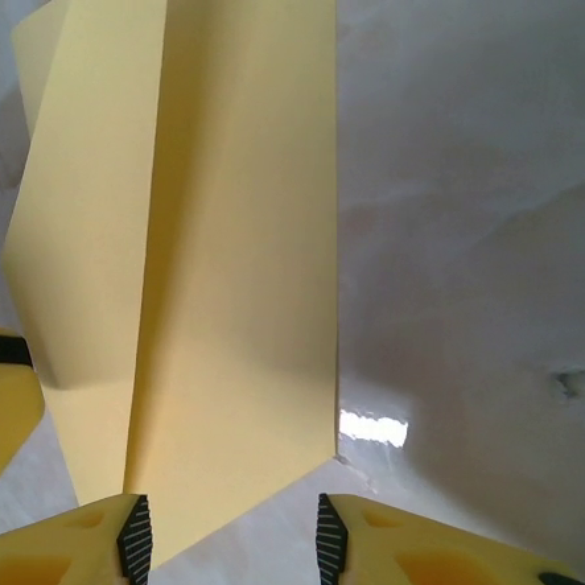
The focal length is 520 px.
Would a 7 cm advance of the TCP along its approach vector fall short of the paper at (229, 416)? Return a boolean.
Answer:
False
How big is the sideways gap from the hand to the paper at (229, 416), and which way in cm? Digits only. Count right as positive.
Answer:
-0.1
